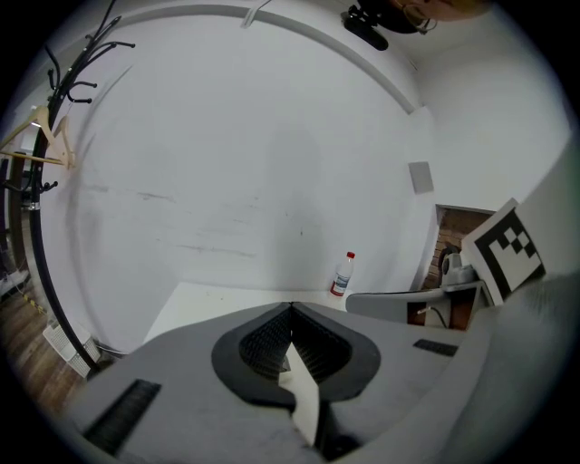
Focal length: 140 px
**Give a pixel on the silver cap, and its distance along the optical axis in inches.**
I can't tell, because I don't see any silver cap.

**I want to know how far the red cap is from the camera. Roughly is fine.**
By my estimate, the red cap is 21 inches from the camera.

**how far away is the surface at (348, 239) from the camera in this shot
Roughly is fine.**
The depth of the surface at (348, 239) is 26 inches.

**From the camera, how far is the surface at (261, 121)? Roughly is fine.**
The distance from the camera to the surface at (261, 121) is 17 inches.

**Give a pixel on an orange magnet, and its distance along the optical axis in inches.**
I can't find the orange magnet in this picture.

